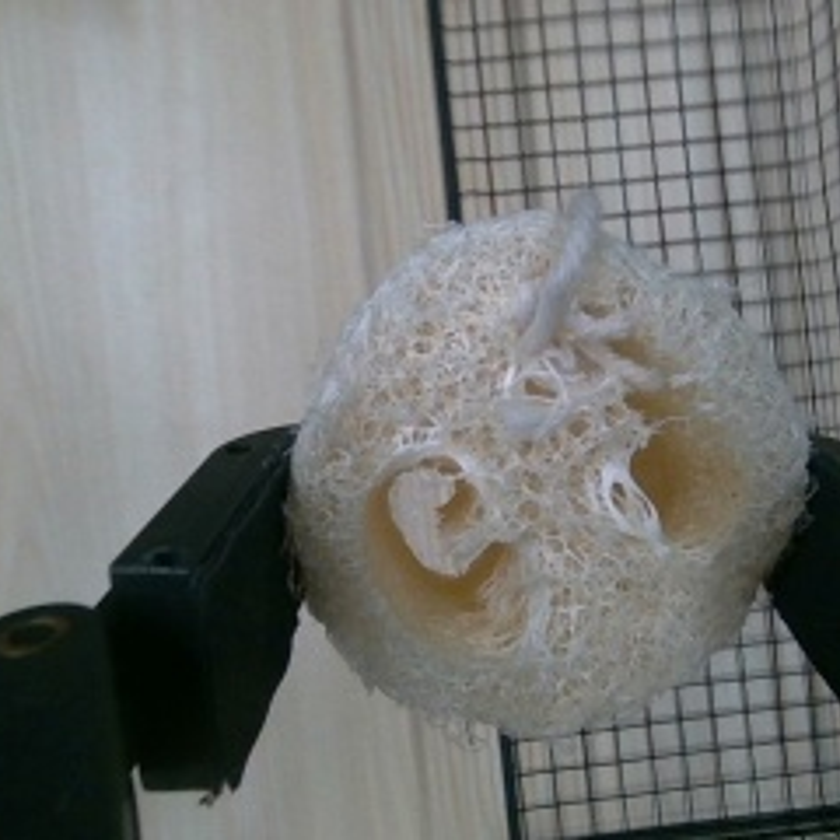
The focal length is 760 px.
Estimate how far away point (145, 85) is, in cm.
28.9
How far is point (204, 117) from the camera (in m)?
0.290
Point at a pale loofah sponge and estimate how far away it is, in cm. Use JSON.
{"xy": [551, 456], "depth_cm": 7.2}
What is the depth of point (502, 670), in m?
0.074
